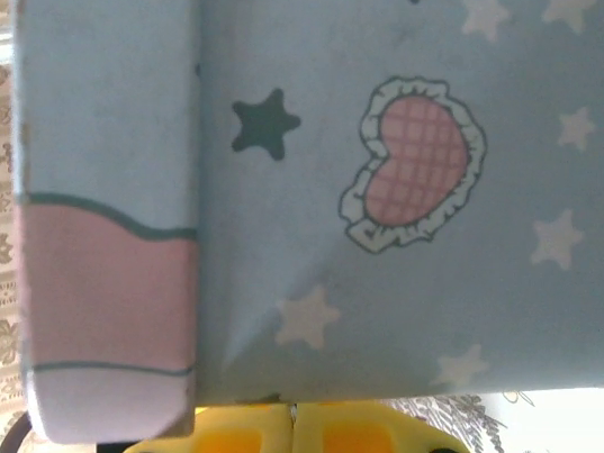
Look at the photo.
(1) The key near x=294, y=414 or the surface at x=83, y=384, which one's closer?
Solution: The surface at x=83, y=384
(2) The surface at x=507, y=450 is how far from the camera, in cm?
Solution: Roughly 15.4 centimetres
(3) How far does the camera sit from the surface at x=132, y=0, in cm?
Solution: Roughly 4.1 centimetres
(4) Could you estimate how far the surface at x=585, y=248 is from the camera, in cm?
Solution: Roughly 5.5 centimetres
